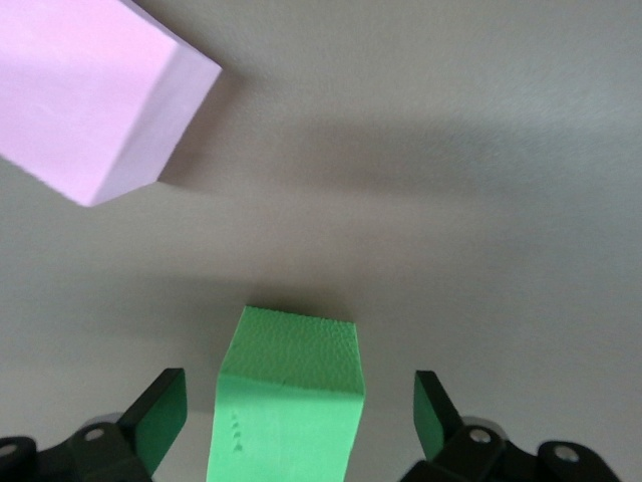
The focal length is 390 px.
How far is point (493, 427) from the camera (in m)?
0.107
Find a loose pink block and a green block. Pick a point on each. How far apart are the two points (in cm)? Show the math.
Loose pink block: at (95, 90), depth ≈ 11.8 cm
Green block: at (289, 403), depth ≈ 15.4 cm
Gap in the image plane ≈ 12.4 cm
Depth gap = 15.4 − 11.8 = 3.6 cm
Total distance = √(gap in the image plane² + depth gap²) = √(12.4² + 3.6²) = 12.9 cm
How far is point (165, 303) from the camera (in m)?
0.206
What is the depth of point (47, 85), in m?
0.118
